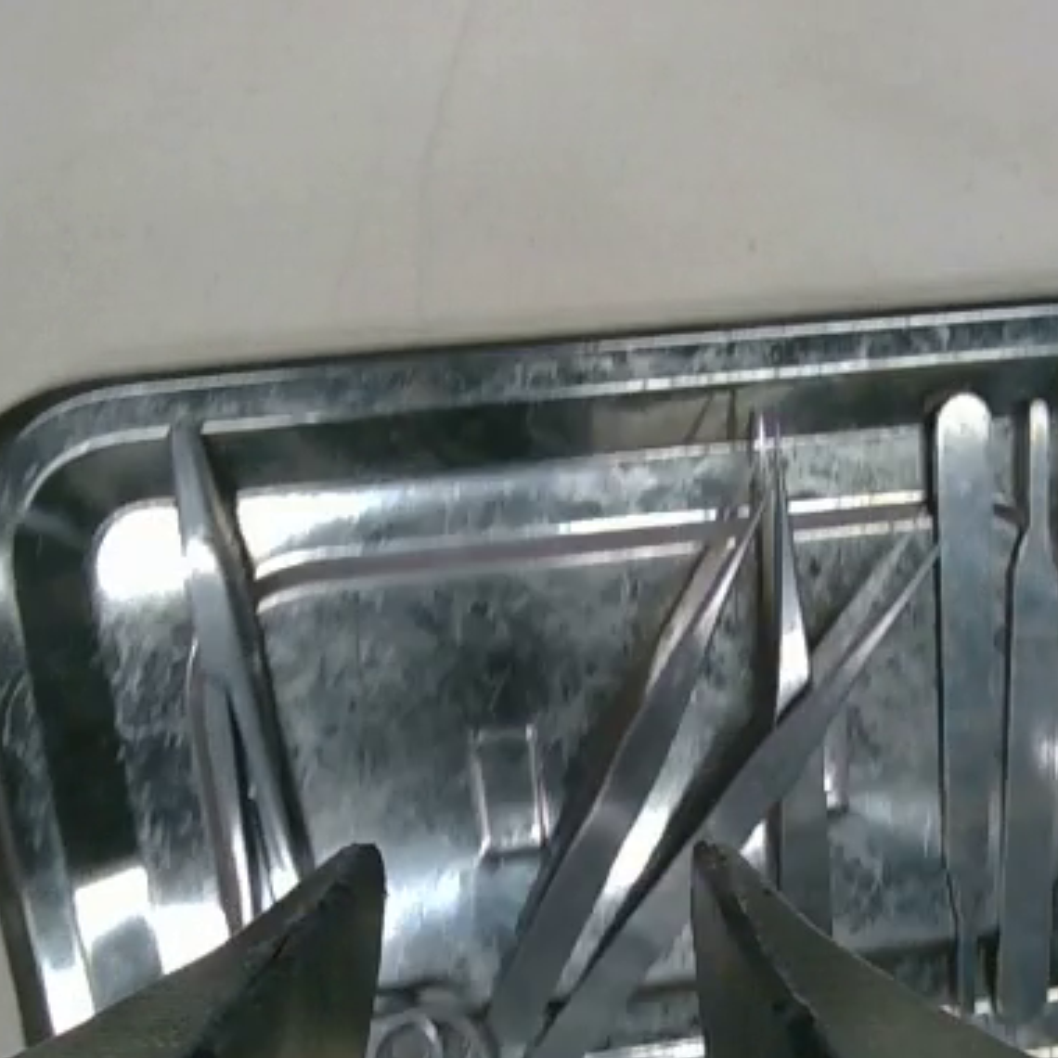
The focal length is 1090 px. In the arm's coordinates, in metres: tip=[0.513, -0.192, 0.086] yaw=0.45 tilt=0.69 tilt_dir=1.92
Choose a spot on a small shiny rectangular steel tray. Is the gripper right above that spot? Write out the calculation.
Small shiny rectangular steel tray: pixel (480, 527)
Going straight down, the gripper lands at: (525, 757)
Offset right in the image ≈ -0.008 m
Offset up in the image ≈ 0.043 m
Image right, in the arm's axes = (cos(yaw), sin(yaw)) = (cos(0.45), sin(0.45)) = (0.900, 0.435)
Image up, in the arm's axes = (-sin(yaw), cos(yaw)) = (-0.435, 0.900)
Move = offset right · image right + offset up · image up = -0.008 · (0.900, 0.435) + 0.043 · (-0.435, 0.900) = (-0.026, 0.035) m
Goal = tip + move = (0.513, -0.192) + (-0.026, 0.035) = (0.487, -0.157) m
Distance to move = √((-0.026)² + 0.035²) = 0.044 m
Lined up (within 0.02 m)? 0.044 ≥ 0.02, so no
